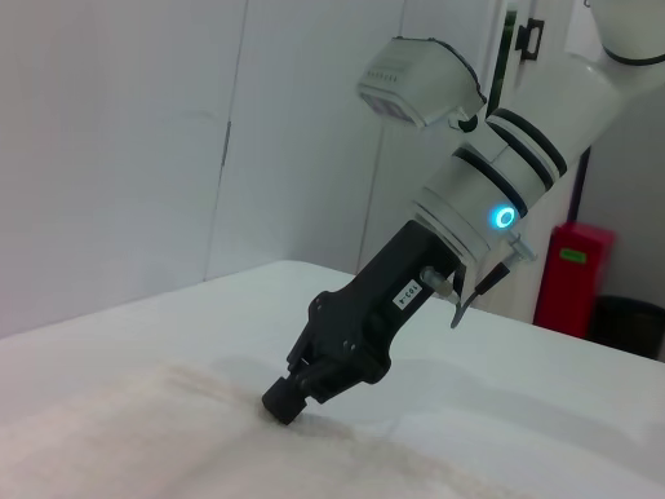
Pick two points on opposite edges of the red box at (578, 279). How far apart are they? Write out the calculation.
Physical size ~ 20.2 cm
Edges: (544, 269), (598, 285)
Size in the image = sqrt((598 - 544)**2 + (285 - 269)**2) = 56 px
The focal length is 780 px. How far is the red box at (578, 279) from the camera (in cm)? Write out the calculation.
Depth = focal length * physical size / size in the image = 780 * 20.2 / 56 = 281.4 cm
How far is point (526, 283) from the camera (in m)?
2.760
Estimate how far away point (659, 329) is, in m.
2.932
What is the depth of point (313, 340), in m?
0.454
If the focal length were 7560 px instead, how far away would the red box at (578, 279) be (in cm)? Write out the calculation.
Depth = focal length * physical size / size in the image = 7560 * 20.2 / 56 = 2727.0 cm
